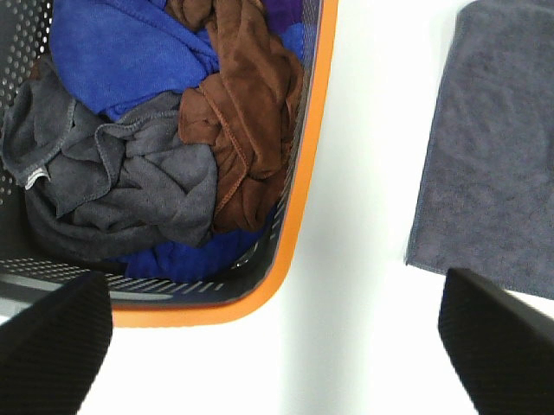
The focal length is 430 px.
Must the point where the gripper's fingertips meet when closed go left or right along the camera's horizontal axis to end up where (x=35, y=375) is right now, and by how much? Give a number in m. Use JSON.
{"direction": "left", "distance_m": 0.047}

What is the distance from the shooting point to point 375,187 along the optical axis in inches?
17.52

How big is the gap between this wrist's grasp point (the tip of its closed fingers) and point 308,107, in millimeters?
162

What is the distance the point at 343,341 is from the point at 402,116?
0.241 meters

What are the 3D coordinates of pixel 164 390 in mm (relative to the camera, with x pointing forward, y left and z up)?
(407, 105, -191)

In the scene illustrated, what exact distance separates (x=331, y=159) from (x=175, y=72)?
178 millimetres

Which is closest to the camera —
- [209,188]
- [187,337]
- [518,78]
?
[209,188]

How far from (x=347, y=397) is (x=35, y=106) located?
394 millimetres

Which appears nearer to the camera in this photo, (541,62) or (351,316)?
(351,316)

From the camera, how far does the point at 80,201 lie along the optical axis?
377 mm

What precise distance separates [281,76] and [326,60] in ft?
0.381

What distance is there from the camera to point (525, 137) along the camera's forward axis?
45.7 centimetres

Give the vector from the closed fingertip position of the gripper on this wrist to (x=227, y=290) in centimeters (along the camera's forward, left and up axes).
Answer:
(17.6, 3.3, -3.9)

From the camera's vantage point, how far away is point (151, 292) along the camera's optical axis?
0.289 metres

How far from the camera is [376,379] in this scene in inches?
16.26

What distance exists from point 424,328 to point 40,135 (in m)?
0.403

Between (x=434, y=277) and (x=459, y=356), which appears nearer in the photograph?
(x=459, y=356)

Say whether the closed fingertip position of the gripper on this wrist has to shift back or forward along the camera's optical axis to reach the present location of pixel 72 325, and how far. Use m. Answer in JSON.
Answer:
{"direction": "back", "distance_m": 0.022}

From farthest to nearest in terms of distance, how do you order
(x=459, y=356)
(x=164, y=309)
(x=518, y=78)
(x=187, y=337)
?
(x=518, y=78), (x=187, y=337), (x=164, y=309), (x=459, y=356)

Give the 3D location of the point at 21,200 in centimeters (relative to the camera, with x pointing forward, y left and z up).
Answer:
(39.9, 23.5, -1.1)

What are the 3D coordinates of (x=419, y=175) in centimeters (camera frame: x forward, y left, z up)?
(44.8, -15.1, 1.4)

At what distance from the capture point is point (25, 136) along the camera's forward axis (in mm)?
386

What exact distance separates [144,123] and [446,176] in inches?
12.01

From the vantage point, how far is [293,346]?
0.416 metres

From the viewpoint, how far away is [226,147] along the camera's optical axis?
1.228ft

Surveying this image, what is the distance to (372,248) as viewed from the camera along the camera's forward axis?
434 mm
